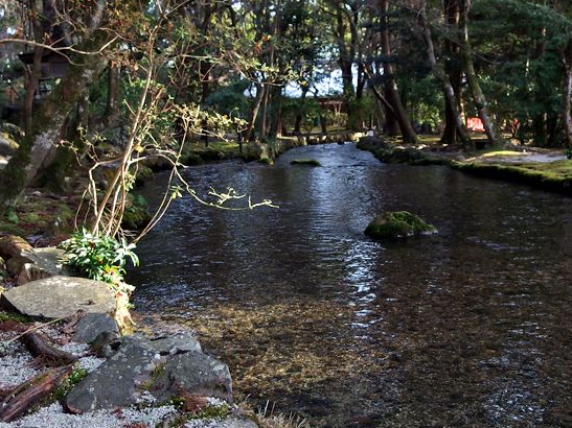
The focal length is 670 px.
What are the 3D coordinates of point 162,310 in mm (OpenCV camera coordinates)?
(-1385, 1087, 7620)

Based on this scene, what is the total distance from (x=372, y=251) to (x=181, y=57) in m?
4.18

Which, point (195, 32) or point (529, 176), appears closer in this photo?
point (195, 32)

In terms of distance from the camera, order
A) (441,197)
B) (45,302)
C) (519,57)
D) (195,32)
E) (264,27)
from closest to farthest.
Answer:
(45,302) → (195,32) → (441,197) → (519,57) → (264,27)

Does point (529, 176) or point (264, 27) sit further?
point (264, 27)

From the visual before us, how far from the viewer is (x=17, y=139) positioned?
26.8 meters

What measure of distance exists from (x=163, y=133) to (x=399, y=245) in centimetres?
408

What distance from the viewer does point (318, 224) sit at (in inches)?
508

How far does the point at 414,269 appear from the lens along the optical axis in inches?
361

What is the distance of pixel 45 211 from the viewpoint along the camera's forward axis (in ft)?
38.5

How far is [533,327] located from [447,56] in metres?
22.3

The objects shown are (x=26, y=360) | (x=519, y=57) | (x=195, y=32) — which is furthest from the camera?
(x=519, y=57)

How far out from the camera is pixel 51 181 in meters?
13.7

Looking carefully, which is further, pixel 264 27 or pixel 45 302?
pixel 264 27

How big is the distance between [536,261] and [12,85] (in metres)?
33.1

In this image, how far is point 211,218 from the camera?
1394 centimetres

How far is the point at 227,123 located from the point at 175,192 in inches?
43.2

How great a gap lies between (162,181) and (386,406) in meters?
18.3

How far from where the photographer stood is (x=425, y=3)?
23935 millimetres

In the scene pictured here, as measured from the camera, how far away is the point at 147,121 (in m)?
7.88

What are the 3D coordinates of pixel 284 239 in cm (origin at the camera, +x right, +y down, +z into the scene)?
(-2, 44, 1153)

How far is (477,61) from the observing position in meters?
28.5

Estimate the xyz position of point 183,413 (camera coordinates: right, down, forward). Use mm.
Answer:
(-585, 1146, 3878)
